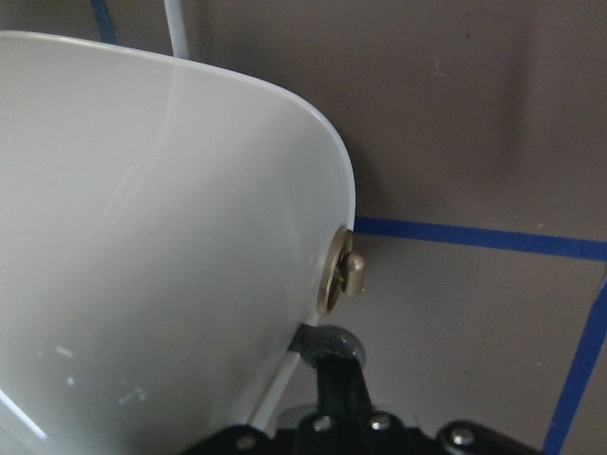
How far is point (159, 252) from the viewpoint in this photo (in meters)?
0.112

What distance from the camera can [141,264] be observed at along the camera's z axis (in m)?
0.108

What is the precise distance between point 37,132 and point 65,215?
0.136 feet

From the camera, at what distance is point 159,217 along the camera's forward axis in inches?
4.60

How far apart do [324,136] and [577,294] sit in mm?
139

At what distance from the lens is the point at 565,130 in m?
0.169

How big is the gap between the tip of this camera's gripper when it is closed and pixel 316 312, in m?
0.029

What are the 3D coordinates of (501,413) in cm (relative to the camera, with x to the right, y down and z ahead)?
(11.4, 11.2, 25.9)

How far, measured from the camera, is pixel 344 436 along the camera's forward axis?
10.9cm

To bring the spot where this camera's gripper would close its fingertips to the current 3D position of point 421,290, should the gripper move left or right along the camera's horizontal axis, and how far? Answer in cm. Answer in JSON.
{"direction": "right", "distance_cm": 4.9}

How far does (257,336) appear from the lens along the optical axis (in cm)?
12.9

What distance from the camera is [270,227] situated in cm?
13.6

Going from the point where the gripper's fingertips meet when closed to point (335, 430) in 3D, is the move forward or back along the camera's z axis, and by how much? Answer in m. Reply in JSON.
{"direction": "back", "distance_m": 0.049}

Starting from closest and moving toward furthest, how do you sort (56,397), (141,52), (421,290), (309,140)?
1. (56,397)
2. (309,140)
3. (141,52)
4. (421,290)

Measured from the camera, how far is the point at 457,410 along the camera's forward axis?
0.271 m

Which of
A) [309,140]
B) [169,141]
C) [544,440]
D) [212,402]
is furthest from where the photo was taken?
[544,440]

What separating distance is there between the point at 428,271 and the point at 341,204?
76 millimetres

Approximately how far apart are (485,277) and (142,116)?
0.557 ft

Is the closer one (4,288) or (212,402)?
(4,288)

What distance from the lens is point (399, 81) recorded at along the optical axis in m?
0.182

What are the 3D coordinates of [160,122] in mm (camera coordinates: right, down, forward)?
(-50, -34, 146)

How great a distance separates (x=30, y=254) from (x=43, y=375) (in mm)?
28

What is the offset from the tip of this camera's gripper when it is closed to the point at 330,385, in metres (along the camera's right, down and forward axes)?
(-0.004, -0.010, -0.023)

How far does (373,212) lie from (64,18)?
0.187 meters

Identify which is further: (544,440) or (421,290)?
(544,440)

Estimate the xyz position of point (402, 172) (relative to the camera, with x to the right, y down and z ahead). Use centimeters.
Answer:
(4.3, -2.4, 20.2)

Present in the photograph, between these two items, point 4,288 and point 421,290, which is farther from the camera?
point 421,290
